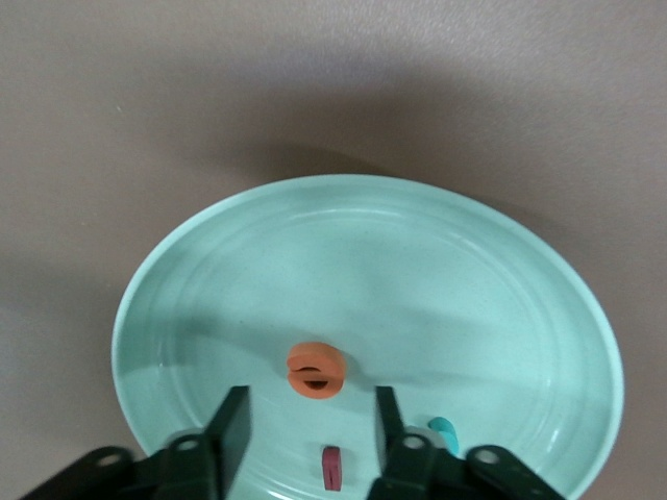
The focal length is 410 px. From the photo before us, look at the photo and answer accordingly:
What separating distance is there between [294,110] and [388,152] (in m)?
0.04

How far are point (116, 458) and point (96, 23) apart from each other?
0.14 metres

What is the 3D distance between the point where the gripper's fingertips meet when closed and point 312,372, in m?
0.01

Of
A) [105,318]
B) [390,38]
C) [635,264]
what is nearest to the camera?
[390,38]

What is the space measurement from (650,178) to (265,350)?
15.9 centimetres

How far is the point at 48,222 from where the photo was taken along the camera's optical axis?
0.17 m

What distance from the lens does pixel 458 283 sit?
15.4 cm

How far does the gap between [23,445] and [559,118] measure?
1.034 ft

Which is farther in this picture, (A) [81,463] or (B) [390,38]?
(B) [390,38]

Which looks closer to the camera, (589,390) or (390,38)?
(390,38)

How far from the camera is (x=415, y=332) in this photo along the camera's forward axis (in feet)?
0.54

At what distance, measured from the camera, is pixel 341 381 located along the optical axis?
17.2cm

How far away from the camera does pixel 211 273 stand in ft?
0.53

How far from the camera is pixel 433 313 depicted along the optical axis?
0.527ft

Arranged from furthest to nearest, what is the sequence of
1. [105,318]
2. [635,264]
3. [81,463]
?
1. [105,318]
2. [635,264]
3. [81,463]

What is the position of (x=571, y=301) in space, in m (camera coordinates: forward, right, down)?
(0.138, 0.081, 0.016)

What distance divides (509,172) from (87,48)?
0.15 meters

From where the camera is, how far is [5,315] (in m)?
0.19

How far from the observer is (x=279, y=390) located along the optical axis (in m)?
0.19

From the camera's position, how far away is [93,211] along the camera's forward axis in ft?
0.54

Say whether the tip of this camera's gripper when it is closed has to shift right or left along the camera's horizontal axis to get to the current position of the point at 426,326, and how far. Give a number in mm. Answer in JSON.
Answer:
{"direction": "right", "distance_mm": 47}

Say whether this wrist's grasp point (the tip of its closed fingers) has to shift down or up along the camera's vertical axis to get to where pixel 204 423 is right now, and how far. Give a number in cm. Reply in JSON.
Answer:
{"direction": "down", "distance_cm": 1.9}

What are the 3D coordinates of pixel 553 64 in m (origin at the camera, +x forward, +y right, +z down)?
(0.125, 0.068, -0.059)

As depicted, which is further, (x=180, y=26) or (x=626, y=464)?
(x=626, y=464)

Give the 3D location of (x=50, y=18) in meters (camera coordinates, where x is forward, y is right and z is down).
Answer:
(0.136, -0.097, -0.080)

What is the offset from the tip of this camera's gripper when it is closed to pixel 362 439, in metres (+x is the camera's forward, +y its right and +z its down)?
(0.029, 0.023, 0.026)

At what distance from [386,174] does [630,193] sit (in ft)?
0.28
